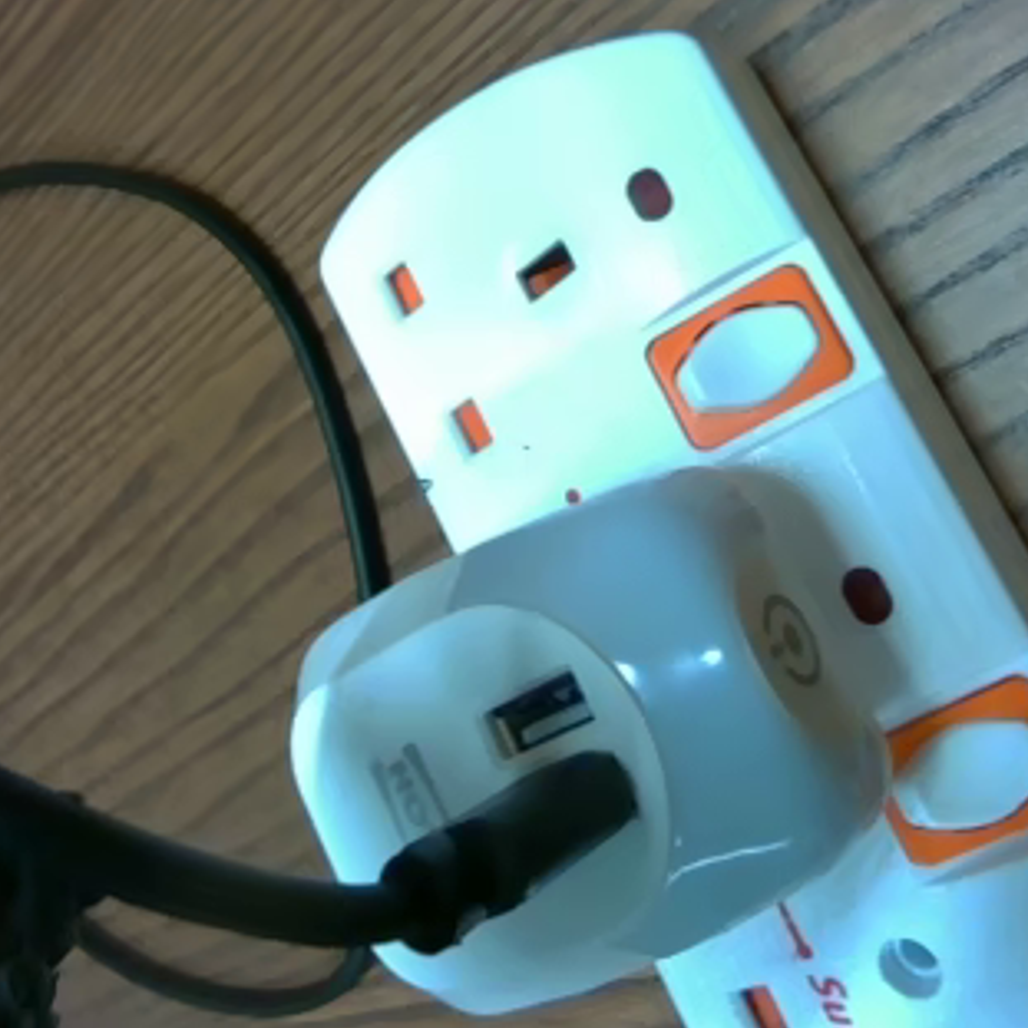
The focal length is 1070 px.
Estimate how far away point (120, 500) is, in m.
0.238
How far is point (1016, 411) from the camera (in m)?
0.137
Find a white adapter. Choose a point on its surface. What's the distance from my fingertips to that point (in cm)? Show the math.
Where the fingertips would meet: at (583, 856), depth ≈ 9.5 cm
White adapter: at (606, 632), depth ≈ 10.3 cm
Forward = object depth − fingertip depth = 10.3 − 9.5 = 0.8 cm
Right of the fingertips ≈ 0.2 cm
Down from the fingertips ≈ -1.8 cm
Total distance = √(forward² + right² + down²) = √(0.8² + 0.2² + (-1.8)²) = 2.0 cm
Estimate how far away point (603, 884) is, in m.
0.104
